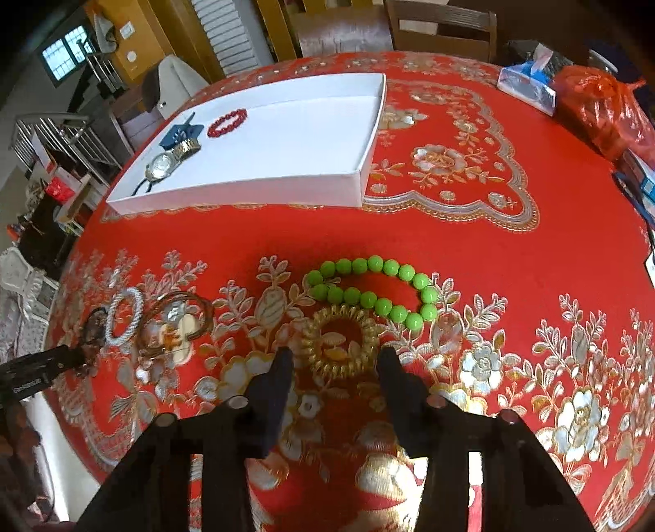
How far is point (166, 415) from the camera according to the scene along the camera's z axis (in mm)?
64

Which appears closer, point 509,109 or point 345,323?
point 345,323

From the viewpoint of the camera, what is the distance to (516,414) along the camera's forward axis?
0.202 feet

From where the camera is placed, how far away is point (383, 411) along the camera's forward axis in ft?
0.382

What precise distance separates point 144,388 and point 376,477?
17.2 centimetres

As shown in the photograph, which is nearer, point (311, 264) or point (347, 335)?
point (347, 335)

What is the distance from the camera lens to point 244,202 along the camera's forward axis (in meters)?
0.192

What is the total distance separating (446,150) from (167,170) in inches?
12.47

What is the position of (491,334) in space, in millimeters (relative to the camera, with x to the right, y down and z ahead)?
(91, 25, 120)

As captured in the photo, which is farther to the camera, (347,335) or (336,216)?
(336,216)

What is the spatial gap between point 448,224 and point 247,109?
33.2cm

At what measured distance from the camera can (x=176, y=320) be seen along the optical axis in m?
0.160

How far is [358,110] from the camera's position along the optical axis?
231 mm

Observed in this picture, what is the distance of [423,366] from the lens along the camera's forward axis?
0.122 m

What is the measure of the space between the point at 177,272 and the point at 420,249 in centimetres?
18.4

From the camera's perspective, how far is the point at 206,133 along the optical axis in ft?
0.928

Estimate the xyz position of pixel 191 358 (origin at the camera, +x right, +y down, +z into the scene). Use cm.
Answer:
(-9.3, 4.5, 14.7)

